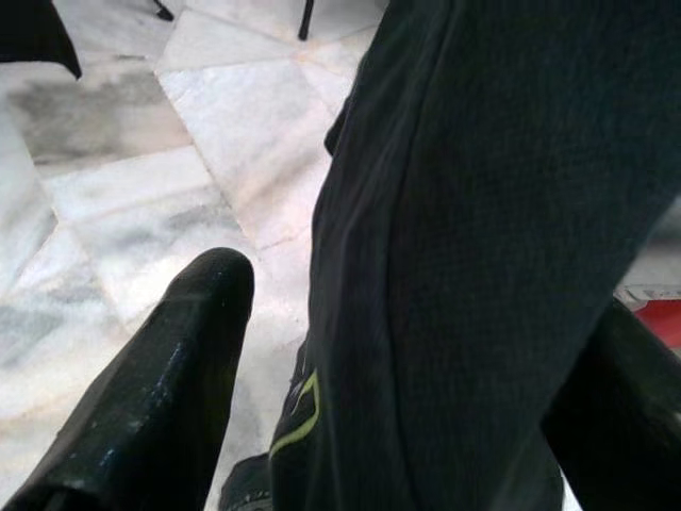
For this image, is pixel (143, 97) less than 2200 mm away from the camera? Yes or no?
yes
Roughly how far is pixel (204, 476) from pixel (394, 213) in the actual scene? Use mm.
53
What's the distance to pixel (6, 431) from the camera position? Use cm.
68.1
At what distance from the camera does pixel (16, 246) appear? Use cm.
80.6
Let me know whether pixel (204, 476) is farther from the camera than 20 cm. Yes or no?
no
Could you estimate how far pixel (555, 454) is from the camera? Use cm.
7.2
